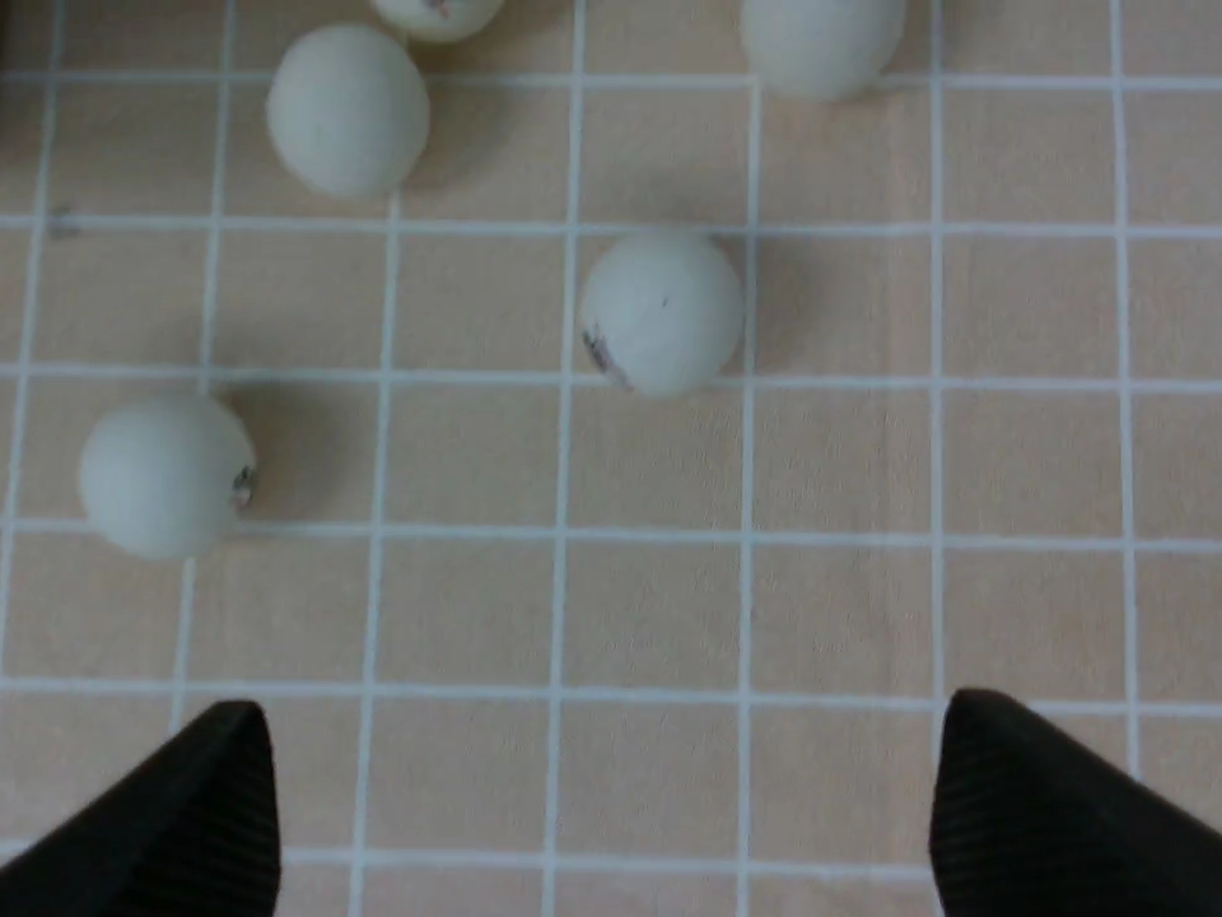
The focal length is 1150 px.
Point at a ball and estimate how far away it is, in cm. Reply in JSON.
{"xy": [665, 301], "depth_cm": 26.3}
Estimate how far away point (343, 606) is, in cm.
29.6
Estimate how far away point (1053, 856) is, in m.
0.092
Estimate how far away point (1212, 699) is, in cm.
28.7
